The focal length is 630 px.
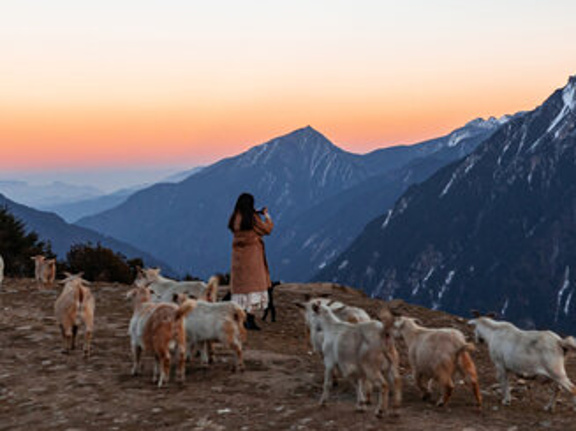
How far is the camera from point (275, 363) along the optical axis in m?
13.5

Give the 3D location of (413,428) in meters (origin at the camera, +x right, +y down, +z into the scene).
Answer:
(1.78, 3.02, 8.88)

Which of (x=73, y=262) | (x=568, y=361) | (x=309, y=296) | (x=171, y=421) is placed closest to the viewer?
(x=171, y=421)

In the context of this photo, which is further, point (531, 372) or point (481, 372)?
point (481, 372)

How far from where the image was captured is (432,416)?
959cm

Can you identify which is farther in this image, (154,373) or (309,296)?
(309,296)

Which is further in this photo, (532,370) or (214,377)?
(214,377)

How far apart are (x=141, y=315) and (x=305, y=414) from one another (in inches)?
166

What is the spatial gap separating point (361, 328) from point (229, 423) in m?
2.41

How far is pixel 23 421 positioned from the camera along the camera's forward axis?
10.4 m

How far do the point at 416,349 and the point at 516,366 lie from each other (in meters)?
1.76

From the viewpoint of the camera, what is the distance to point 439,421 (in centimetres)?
927

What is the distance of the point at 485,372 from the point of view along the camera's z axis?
45.8 feet

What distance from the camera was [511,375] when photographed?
13225 millimetres

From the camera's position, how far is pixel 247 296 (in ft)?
54.3

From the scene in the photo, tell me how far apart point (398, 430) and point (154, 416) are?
3.77 meters

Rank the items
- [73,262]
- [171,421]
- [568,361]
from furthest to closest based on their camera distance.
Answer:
[73,262] → [568,361] → [171,421]

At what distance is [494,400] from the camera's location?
35.6ft

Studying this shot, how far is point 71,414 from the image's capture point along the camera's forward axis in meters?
10.5

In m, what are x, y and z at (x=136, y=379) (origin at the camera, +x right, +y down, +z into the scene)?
(-2.70, 3.02, 12.43)

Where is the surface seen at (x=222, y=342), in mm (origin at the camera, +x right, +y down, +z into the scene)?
(-1167, 2402, 12451)

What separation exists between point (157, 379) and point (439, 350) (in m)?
5.27

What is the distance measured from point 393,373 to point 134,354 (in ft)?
17.4
